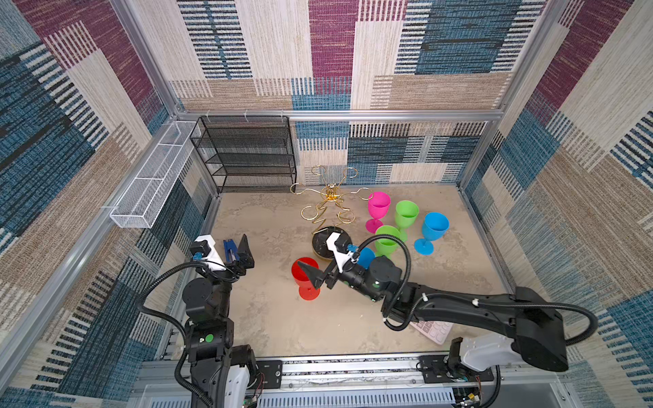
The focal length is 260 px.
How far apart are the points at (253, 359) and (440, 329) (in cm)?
56.6
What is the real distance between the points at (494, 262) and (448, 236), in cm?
20.2
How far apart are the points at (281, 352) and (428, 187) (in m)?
0.944
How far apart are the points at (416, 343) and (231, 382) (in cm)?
53.9
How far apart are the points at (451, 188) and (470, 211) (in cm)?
13.1
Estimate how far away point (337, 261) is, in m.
0.576
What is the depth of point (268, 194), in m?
1.209
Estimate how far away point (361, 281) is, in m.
0.598
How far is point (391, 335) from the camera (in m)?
0.816
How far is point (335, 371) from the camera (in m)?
0.768
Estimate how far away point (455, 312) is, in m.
0.494
